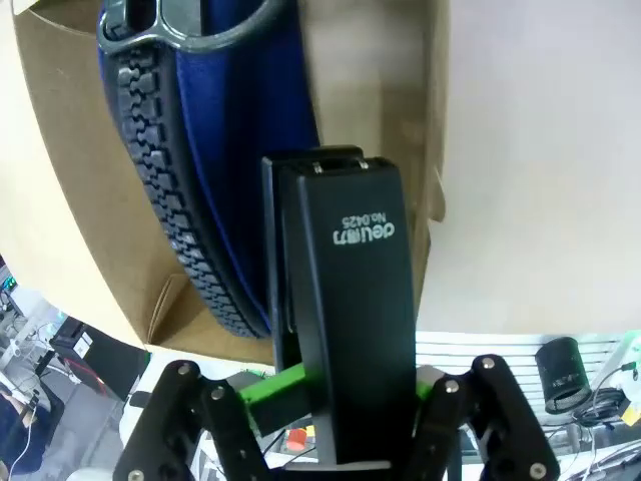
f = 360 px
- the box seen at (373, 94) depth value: 0.18 metres
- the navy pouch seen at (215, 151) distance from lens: 0.11 metres
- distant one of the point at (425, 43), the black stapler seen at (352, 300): the point at (425, 43)
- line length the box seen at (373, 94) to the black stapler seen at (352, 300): 0.14 metres
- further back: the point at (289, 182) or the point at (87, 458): the point at (87, 458)
